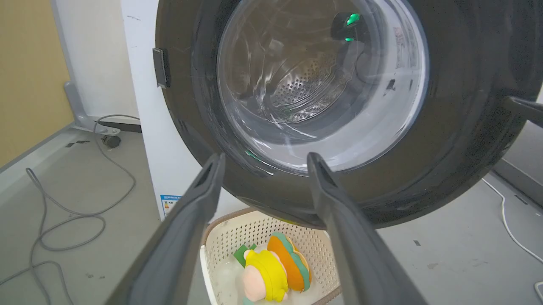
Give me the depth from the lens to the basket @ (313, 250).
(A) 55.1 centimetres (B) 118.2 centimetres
A
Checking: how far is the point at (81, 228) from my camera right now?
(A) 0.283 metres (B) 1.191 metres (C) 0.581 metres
C
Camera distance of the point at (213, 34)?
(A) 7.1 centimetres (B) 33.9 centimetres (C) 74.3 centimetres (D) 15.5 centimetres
B
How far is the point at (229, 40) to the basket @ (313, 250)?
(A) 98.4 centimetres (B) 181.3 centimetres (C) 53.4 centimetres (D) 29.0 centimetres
C
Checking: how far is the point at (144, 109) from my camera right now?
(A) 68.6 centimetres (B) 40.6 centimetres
B
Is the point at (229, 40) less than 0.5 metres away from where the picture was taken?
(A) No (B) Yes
B
